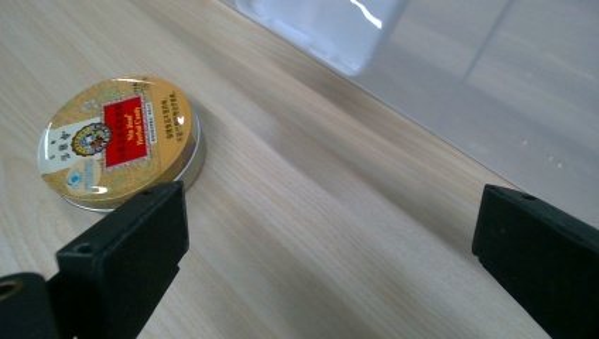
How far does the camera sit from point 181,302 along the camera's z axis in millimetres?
128

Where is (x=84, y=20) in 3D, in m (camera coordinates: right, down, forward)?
(-0.152, -0.105, 0.215)

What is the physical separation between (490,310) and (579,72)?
0.150 m

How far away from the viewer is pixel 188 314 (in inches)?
4.95

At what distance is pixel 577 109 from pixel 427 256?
0.122m

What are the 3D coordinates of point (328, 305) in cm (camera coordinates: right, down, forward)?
(1.2, 5.6, 12.5)

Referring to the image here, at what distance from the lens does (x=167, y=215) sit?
2.97 inches

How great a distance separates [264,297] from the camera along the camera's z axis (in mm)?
128

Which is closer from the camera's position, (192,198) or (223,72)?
(192,198)

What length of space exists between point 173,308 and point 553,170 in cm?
18.7

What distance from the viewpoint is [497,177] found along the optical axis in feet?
0.488

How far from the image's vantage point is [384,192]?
0.147 m

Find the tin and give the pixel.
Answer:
(120,141)

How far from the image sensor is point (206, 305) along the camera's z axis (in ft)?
0.417

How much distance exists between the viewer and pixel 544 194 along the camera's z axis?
0.472 ft

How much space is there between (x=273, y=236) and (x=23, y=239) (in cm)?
11.8

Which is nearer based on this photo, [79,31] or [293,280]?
[293,280]

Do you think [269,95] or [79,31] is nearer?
[269,95]
